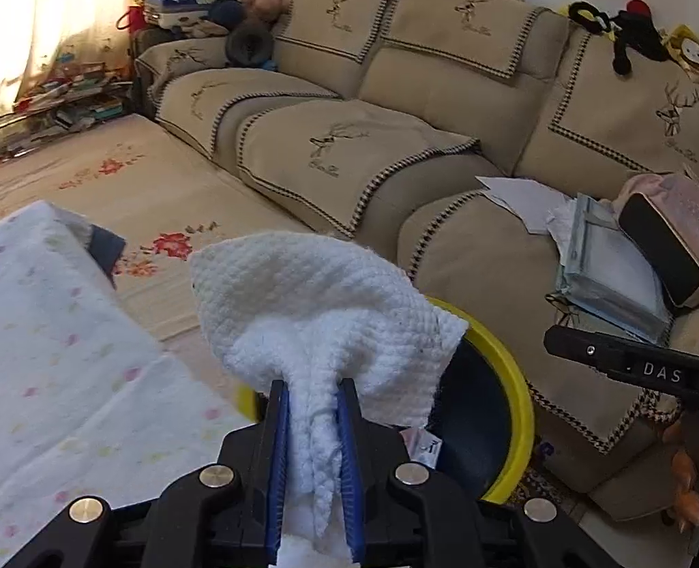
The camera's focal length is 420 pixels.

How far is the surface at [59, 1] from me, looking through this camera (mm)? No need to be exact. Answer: Looks like 1567 mm.
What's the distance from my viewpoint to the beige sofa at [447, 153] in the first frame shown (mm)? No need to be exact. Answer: I'd say 1151 mm.
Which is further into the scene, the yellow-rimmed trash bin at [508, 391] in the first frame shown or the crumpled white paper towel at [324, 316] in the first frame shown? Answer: The yellow-rimmed trash bin lies farther out.
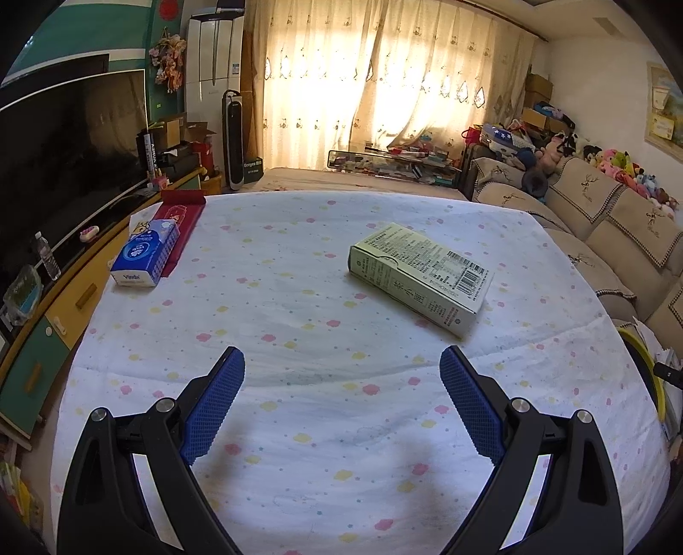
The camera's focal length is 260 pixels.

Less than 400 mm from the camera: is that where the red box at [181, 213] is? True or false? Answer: True.
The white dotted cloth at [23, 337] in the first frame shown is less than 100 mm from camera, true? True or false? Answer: False.
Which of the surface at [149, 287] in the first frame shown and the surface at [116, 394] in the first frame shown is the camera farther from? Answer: I'd go with the surface at [149, 287] in the first frame shown.
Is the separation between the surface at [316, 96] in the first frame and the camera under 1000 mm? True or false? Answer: False.
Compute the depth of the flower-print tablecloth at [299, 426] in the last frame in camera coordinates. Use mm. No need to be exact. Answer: The depth is 130 mm.
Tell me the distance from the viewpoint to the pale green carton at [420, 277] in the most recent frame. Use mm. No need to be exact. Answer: The pale green carton at [420, 277] in the most recent frame sits about 192 mm away.
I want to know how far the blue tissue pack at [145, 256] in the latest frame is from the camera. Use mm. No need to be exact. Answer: Approximately 192 mm.
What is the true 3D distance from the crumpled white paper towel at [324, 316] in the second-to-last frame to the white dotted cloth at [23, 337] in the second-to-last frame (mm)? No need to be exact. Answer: My estimate is 247 mm.
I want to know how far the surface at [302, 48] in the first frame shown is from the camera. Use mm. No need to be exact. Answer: Maybe 1731 mm.
